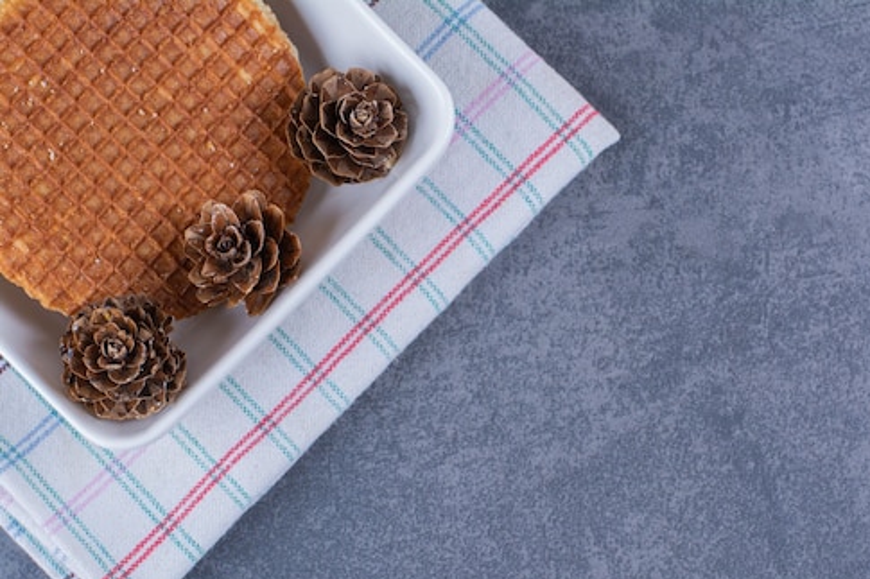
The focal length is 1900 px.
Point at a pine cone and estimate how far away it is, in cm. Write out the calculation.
Pixel: (122, 359)
Edges: (83, 307), (160, 409)
Size in pixels = √((160 − 83)² + (409 − 307)²) = 128 px
Actual size ≈ 3.1 cm
Distance from the camera = focal length × actual size / size in pixels = 1900 × 3.1 / 128 = 46.0 cm
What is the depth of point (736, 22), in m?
0.544
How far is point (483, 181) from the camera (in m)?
0.520
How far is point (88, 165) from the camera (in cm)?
46.8
